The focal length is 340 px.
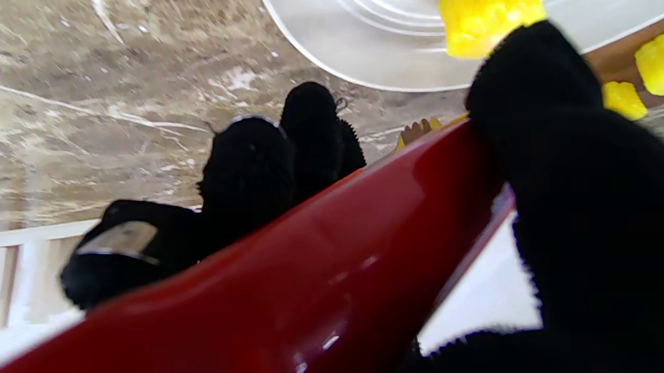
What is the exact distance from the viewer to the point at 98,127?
0.880ft

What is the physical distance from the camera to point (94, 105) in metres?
0.24

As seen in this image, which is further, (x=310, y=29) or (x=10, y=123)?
(x=10, y=123)

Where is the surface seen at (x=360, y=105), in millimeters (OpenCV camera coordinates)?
(25, -74, 310)

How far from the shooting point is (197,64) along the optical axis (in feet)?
0.72

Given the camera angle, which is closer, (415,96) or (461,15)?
(461,15)

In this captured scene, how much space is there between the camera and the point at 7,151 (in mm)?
277

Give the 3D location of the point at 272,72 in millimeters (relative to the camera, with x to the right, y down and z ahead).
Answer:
(-43, -83, 241)

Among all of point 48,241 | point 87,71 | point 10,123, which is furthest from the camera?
point 48,241

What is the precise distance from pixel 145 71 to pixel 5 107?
0.11 meters

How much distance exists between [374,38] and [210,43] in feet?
0.33

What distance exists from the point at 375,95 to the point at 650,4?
174 millimetres

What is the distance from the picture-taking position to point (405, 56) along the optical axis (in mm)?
221

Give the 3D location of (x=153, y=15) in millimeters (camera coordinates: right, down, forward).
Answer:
(-98, -94, 175)

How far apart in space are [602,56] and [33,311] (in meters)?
0.84

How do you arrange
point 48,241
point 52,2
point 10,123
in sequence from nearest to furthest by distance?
point 52,2
point 10,123
point 48,241

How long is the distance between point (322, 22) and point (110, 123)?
204 millimetres

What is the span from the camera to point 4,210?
0.41m

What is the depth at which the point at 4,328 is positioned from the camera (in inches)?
20.87

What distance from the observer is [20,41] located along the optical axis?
17.2cm

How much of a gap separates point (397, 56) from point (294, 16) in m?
0.09

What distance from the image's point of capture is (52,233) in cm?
54.3

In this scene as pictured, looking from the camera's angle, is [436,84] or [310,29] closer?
[310,29]
